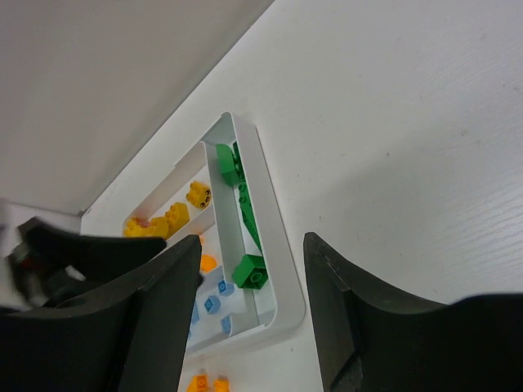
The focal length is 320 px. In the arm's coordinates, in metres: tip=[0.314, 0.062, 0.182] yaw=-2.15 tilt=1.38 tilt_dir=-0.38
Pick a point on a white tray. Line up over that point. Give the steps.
White tray: at (265, 312)
Going straight down, the gripper lands at: (402, 279)
Offset right in the image: about -0.147 m
Offset up in the image: about -0.014 m
Image right, in the arm's axes = (cos(yaw), sin(yaw)) = (cos(-2.15), sin(-2.15)) = (-0.547, -0.837)
Image up, in the arm's axes = (-sin(yaw), cos(yaw)) = (0.837, -0.547)
Move = offset right * image right + offset up * image up = -0.147 * (-0.547, -0.837) + (-0.014) * (0.837, -0.547) = (0.069, 0.131) m
Target = tip + move = (0.314, 0.062) + (0.069, 0.131) = (0.383, 0.193) m
Distance to move = sqrt(0.069^2 + 0.131^2) = 0.148 m
Already lined up (within 0.02 m)? 0.148 >= 0.02, so no
